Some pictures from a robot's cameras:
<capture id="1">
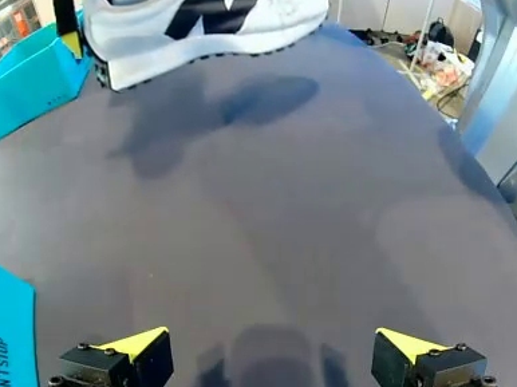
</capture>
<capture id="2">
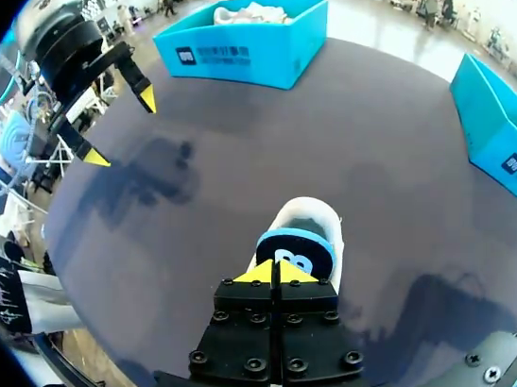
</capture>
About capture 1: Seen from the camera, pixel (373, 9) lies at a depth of 200.2 centimeters.
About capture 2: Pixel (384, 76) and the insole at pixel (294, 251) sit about 46.9 centimeters from each other.
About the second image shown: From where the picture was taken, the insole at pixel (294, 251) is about 12.0 centimeters away.
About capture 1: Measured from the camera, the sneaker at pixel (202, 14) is 23.7 centimeters away.
